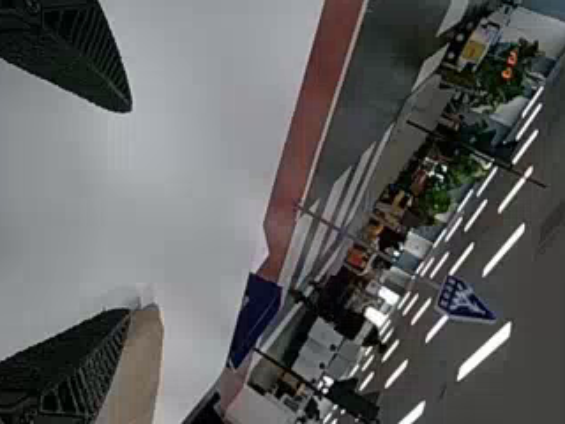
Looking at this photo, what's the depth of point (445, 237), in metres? 10.45
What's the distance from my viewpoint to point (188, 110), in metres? 0.33
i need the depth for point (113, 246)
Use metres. 0.34
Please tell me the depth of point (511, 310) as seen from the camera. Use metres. 4.94
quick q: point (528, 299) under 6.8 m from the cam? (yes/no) yes
